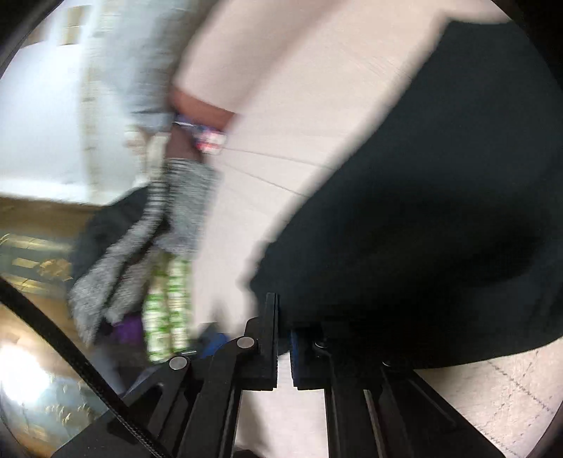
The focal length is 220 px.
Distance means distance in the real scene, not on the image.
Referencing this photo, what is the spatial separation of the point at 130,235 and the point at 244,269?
0.39 m

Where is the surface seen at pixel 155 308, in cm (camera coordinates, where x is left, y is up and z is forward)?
(31.2, -16.6, 46.9)

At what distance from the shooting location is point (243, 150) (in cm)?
35.2

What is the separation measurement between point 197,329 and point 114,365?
1.034 ft

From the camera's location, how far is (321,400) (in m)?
0.15

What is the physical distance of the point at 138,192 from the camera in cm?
51.6

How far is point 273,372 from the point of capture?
0.210ft

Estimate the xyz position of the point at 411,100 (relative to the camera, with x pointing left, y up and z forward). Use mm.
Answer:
(-98, 105, 111)

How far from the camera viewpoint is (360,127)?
15.5 cm

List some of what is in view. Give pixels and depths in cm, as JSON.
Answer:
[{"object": "pants", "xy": [440, 194], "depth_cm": 9.8}]

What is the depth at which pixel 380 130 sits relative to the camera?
0.14m

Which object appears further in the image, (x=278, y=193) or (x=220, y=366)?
(x=278, y=193)

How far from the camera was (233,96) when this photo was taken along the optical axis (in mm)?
399

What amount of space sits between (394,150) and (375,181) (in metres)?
0.03

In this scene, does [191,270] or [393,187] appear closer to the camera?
[393,187]

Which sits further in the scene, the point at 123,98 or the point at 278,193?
the point at 123,98

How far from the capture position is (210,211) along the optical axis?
18.22 inches

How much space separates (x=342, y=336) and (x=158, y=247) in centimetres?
55.8
